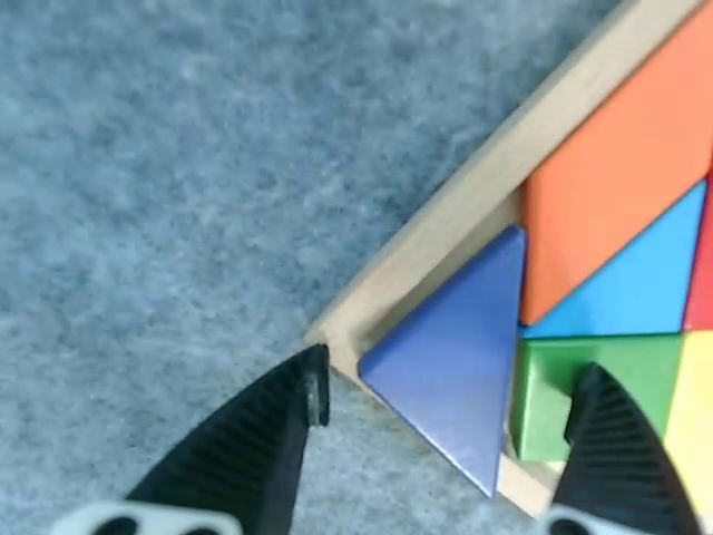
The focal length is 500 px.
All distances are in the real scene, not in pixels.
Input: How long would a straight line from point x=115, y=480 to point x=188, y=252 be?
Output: 7.7 centimeters
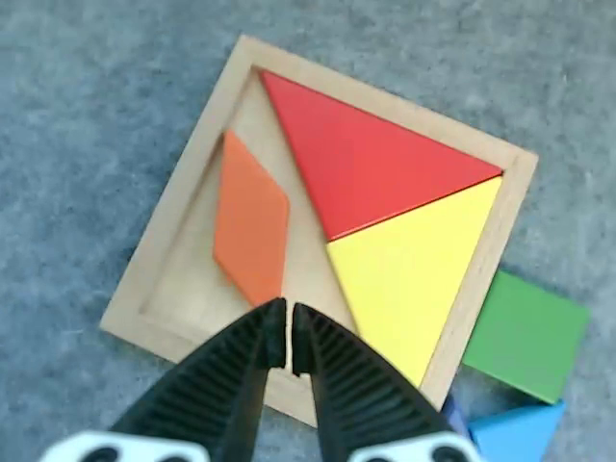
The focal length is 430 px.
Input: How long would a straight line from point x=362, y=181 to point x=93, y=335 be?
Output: 11.4 centimeters
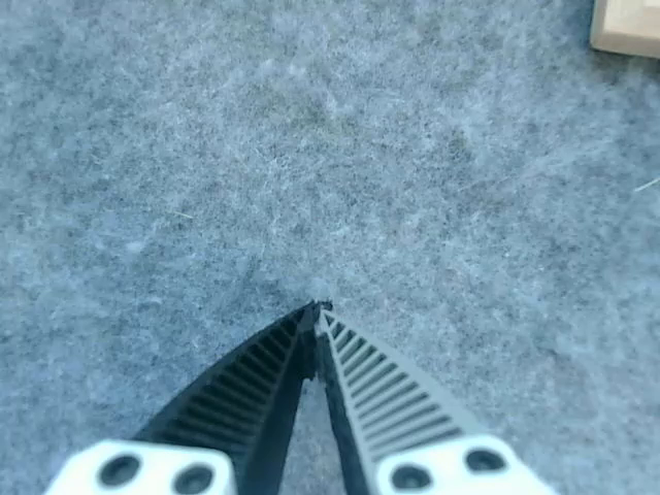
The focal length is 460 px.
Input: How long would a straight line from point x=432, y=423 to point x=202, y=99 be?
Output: 11.7 centimeters
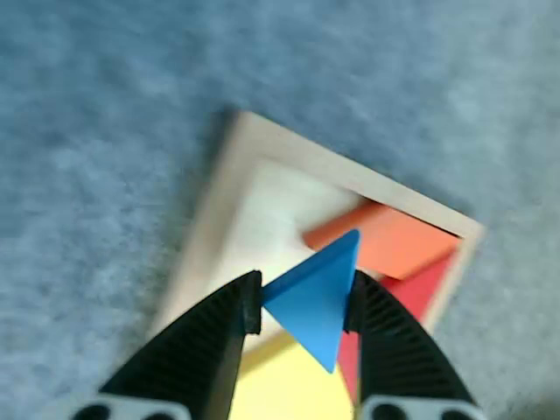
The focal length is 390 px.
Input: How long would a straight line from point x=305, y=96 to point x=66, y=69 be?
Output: 6.8 centimeters
